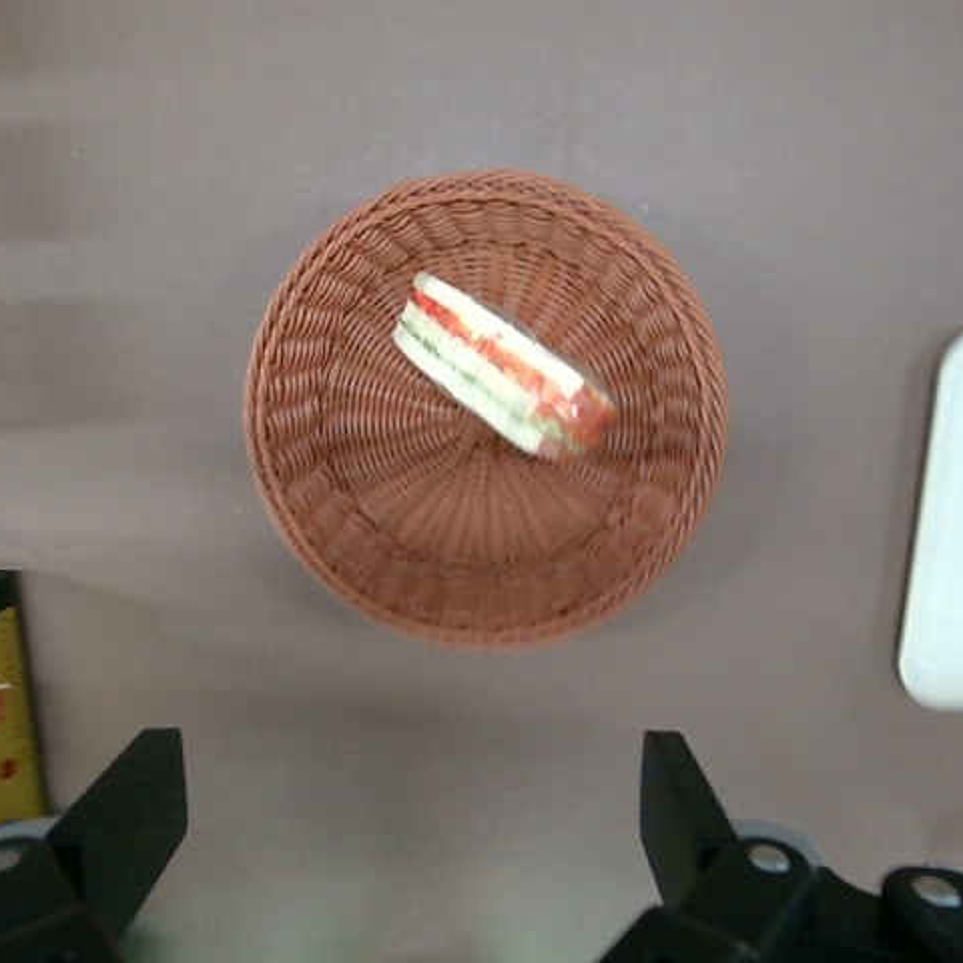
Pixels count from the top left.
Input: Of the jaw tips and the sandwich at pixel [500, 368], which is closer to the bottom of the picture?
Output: The jaw tips.
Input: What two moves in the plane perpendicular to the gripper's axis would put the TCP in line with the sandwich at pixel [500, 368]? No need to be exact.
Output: 3cm right and 8cm up.
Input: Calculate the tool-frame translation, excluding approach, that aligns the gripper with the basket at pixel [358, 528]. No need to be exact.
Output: 7cm left and 3cm down.
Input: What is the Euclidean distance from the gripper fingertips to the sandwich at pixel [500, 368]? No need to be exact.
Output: 27cm.
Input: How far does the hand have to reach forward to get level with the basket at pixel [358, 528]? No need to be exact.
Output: 37cm.
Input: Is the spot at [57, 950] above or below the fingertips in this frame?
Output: Below.
